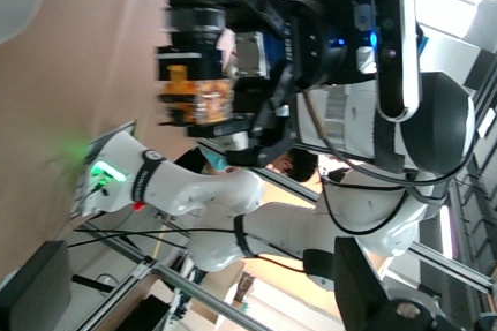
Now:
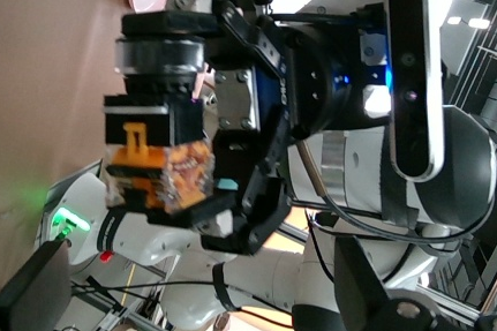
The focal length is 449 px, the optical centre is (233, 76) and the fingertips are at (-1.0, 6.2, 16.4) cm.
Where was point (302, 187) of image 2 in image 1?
[309, 136]
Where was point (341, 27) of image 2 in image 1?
out of view
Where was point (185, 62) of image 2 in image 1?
[209, 23]
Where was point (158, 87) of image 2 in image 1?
[192, 40]
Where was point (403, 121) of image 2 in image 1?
[384, 73]
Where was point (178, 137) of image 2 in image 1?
[206, 74]
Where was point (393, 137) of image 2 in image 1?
[378, 87]
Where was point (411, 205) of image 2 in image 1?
[398, 152]
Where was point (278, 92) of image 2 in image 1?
[283, 50]
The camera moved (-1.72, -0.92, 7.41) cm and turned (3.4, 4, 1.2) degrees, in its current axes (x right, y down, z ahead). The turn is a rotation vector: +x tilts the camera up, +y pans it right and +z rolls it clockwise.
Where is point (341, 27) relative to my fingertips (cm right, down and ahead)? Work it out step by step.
Same point in image 1: out of view, so can't triangulate
Depth by eye ≈ 28.0 cm
Right of the camera = (x - centre x) × depth / focal length = (341 - 233) × 28.0 / 449 = 6.7 cm
Down from the camera = (y - centre y) × depth / focal length = (27 - 76) × 28.0 / 449 = -3.1 cm
Offset = (right, down, depth) - fingertips = (6.7, -3.1, 28.0) - (-1.0, 6.2, 16.4) = (7.7, -9.3, 11.6) cm
If I closed now, would that point be between the fingertips? no
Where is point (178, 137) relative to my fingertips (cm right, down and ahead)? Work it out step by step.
Same point in image 1: (206, 74)
Lens distortion: small
Corrected for the turn = (206, 74) rotated by (-3.4, -4, -1.2) degrees = (175, 102)
Parallax in y = 102 - 137 = -35 px
Pixels from centre = 102 - 76 = 26 px
Depth = (focal length × move down - pixels from centre × move ahead) / parallax = (449 × (-0.92) - 26 × 7.41) / (-35) = (-413.08 - 192.66) / (-35) = -605.74 / (-35) = 17.3 cm
Right of the camera = (x - centre x) × depth / focal length = (178 - 233) × 17.3 / 449 = -2.1 cm
Down from the camera = (y - centre y) × depth / focal length = (137 - 76) × 17.3 / 449 = 2.4 cm
Offset = (right, down, depth) - fingertips = (-2.1, 2.4, 17.3) - (-1.0, 6.2, 16.4) = (-1.1, -3.8, 0.9) cm
If I closed now, would that point be between the fingertips? no
